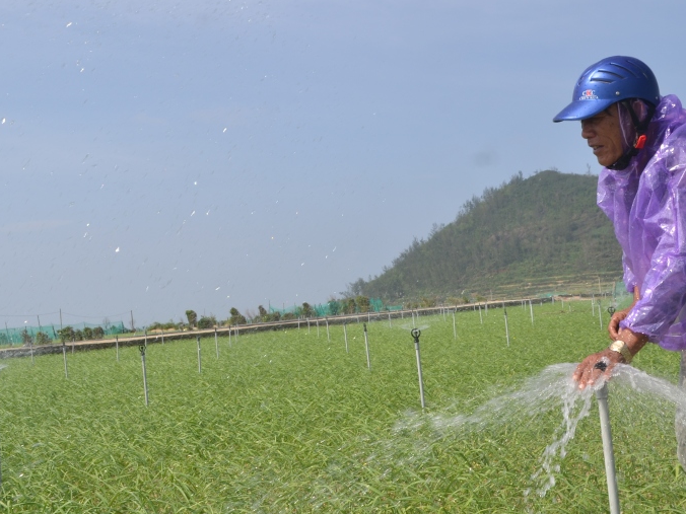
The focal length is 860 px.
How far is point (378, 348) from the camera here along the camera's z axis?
59.2 feet

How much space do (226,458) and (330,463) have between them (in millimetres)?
986

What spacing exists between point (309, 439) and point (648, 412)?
2.41 metres

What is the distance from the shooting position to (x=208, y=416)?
811 centimetres

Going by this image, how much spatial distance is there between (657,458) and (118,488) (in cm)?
301

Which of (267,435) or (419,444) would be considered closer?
(419,444)

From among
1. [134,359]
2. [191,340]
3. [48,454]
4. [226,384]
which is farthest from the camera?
[191,340]

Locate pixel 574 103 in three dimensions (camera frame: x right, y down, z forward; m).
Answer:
(0.82, -0.54, 2.98)

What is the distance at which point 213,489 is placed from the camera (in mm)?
5000

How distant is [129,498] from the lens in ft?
16.4

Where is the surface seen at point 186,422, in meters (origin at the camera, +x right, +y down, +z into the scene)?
(-1.40, 1.48, 7.80)

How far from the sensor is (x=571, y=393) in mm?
2896

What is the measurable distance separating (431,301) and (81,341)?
2627 cm

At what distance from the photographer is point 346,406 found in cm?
785

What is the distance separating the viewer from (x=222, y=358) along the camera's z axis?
1852 centimetres

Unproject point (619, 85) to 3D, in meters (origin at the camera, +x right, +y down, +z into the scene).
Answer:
(0.95, -0.59, 2.91)

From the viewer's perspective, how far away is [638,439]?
17.0 feet

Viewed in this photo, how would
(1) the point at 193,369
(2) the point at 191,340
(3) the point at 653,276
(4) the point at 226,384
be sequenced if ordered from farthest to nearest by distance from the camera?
1. (2) the point at 191,340
2. (1) the point at 193,369
3. (4) the point at 226,384
4. (3) the point at 653,276

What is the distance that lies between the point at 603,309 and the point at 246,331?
735 inches

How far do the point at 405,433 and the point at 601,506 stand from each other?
8.34 ft

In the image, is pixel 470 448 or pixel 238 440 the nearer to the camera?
pixel 470 448

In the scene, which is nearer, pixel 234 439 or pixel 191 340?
pixel 234 439

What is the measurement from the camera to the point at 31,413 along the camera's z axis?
10.1 metres
